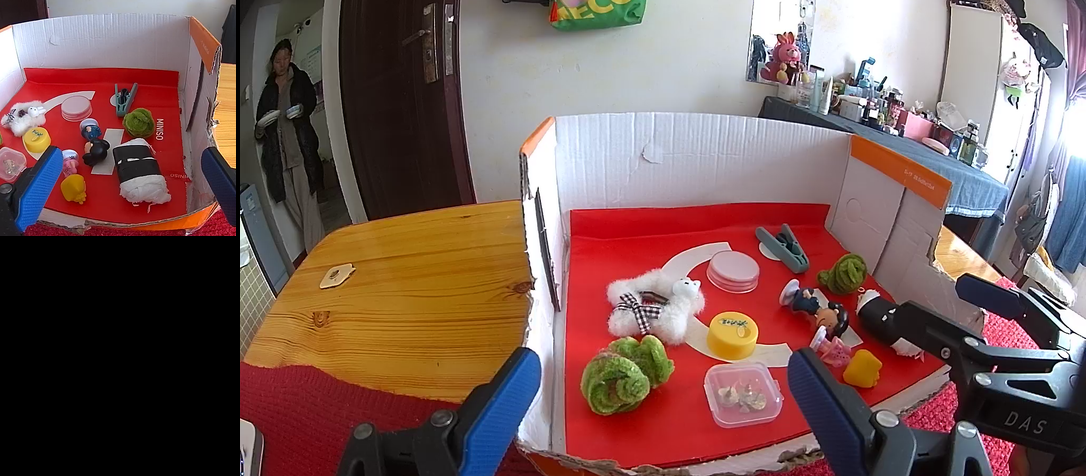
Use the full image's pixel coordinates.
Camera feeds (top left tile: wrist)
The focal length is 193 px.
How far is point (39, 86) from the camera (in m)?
0.297
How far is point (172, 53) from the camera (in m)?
0.250
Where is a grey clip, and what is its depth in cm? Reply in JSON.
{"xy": [124, 98], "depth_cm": 24.7}
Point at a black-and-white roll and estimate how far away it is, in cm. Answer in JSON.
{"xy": [141, 168], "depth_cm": 13.8}
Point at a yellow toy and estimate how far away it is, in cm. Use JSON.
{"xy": [74, 188], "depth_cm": 12.9}
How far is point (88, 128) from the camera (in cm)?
19.0
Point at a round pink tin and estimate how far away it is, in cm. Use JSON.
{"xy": [76, 107], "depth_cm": 23.3}
